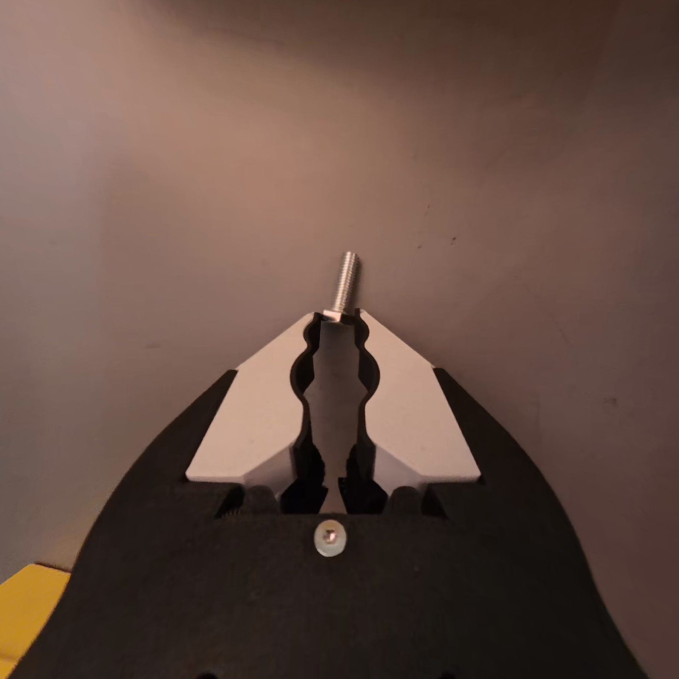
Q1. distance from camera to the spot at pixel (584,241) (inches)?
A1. 5.6 in

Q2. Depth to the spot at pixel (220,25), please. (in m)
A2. 0.139 m

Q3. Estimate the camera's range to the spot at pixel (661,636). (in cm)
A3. 17.7 cm

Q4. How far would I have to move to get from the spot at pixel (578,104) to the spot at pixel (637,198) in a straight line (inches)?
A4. 2.1 in

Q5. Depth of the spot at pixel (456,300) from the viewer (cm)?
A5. 15.3 cm

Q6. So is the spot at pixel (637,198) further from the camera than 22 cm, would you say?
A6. no

